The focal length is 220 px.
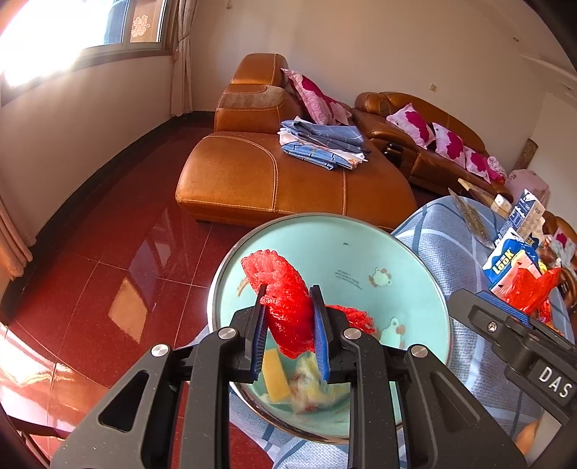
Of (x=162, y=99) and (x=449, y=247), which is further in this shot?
(x=162, y=99)

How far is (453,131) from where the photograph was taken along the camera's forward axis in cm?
183.7

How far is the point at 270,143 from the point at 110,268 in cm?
88.0

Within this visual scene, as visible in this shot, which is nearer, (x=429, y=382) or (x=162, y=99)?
(x=429, y=382)

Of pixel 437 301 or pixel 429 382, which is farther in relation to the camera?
pixel 437 301

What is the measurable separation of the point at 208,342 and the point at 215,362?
1.1cm

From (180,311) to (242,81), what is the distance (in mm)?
1180

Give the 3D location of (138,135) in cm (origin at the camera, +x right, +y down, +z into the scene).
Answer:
(-129.2, -87.0, 144.8)

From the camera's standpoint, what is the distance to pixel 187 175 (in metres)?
0.719

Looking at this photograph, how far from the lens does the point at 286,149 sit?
2.682 ft

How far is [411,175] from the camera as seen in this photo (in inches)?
65.92

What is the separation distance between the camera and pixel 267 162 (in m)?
0.784

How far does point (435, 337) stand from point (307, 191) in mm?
653

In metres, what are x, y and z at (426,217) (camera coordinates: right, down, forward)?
(0.204, -0.030, 0.286)

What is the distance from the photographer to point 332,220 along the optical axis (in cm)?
24.3

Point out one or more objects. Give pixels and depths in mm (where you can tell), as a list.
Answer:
- basin [397, 260]: 232 mm
- red foam net [285, 299]

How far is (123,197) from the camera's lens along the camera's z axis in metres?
1.068

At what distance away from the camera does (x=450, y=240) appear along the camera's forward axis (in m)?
0.234
